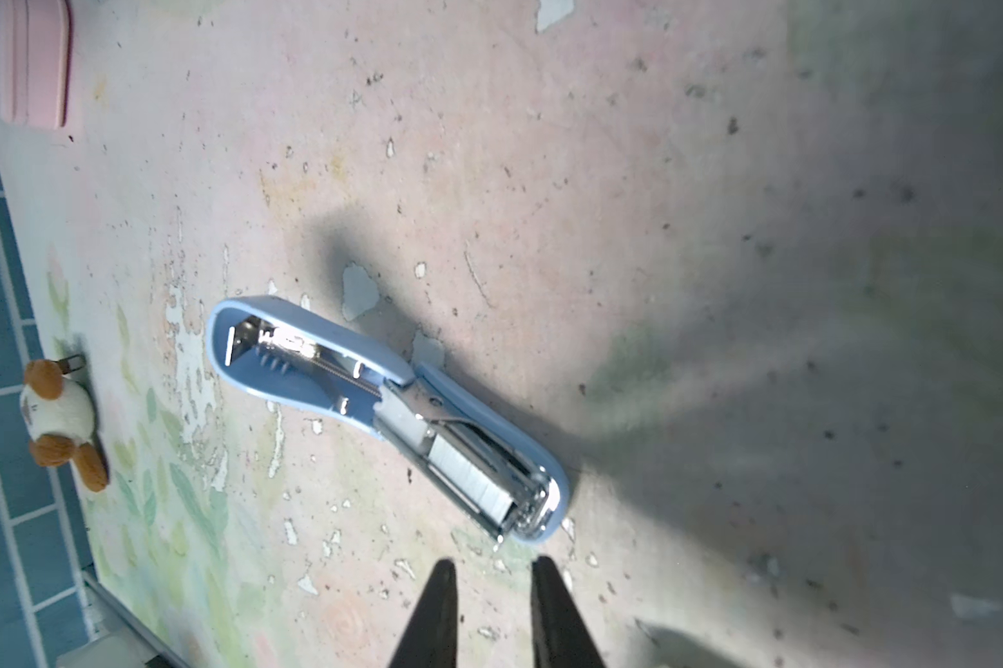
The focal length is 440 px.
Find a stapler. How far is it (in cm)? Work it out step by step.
Position in the image: (368, 396)
Edges: (217, 305), (566, 512)
Size in the image = √((566 − 217)² + (512 − 305)²) = 406 px
Physical size ≈ 11.3 cm
Distance from the camera = focal length × physical size ÷ size in the image = 440 × 11.3 ÷ 406 = 12.2 cm
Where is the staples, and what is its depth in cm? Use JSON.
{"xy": [471, 473], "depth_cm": 11.1}
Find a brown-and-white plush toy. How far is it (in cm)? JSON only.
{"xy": [60, 421], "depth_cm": 32.9}
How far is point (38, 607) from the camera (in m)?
0.463
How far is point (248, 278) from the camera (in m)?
0.192
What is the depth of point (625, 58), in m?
0.093
